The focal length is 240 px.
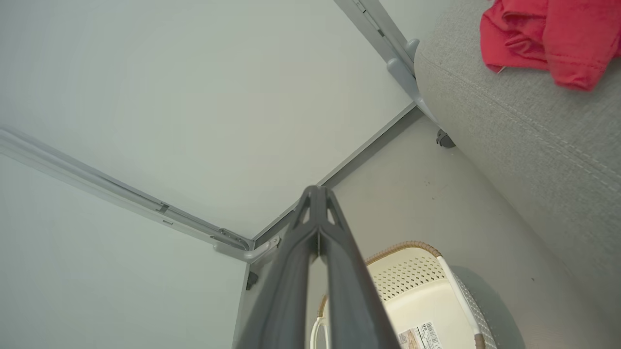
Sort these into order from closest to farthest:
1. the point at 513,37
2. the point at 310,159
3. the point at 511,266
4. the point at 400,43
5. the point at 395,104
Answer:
the point at 513,37
the point at 511,266
the point at 400,43
the point at 395,104
the point at 310,159

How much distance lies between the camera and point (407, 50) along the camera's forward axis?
2.164 feet

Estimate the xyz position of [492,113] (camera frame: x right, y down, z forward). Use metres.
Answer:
(0.198, -0.065, 0.253)

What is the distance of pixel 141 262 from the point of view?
769 mm

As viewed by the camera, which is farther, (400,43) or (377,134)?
(377,134)

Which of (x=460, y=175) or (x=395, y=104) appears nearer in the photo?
(x=460, y=175)

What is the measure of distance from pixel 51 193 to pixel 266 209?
0.706 m

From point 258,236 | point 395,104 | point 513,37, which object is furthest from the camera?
point 258,236

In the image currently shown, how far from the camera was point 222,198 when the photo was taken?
0.985 metres

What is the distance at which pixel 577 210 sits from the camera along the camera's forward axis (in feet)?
0.583

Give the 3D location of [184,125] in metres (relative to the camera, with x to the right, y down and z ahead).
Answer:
(-0.413, -0.158, 0.782)

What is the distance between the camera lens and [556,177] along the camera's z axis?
0.190 meters

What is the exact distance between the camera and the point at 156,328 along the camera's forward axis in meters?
0.692

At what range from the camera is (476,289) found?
0.444 m

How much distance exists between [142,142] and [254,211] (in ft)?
1.604

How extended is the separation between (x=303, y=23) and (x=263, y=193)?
2.034 feet

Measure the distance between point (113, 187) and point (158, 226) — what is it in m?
0.234

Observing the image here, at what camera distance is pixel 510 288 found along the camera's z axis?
40.6cm

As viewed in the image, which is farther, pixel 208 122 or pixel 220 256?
pixel 220 256

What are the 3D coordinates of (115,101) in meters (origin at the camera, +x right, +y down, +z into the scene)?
(-0.599, -0.225, 0.719)

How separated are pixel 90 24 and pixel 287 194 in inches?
30.82

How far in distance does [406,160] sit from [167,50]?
769 millimetres

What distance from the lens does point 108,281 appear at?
0.678 metres
